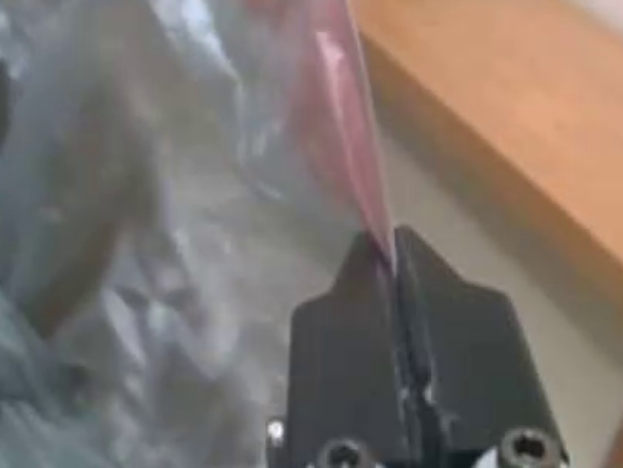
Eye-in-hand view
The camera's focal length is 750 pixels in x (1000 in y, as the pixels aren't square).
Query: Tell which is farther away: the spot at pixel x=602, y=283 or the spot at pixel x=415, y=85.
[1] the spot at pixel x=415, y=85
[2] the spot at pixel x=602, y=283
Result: [1] the spot at pixel x=415, y=85
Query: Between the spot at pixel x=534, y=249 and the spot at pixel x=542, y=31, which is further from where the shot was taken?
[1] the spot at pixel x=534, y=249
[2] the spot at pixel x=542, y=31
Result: [2] the spot at pixel x=542, y=31
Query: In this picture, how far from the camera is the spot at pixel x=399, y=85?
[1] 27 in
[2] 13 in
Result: [2] 13 in
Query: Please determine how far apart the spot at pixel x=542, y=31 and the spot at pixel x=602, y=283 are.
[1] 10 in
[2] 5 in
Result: [1] 10 in
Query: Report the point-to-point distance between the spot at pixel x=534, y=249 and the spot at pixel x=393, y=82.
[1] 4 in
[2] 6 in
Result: [1] 4 in
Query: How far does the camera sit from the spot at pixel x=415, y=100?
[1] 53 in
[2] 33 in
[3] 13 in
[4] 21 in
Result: [3] 13 in
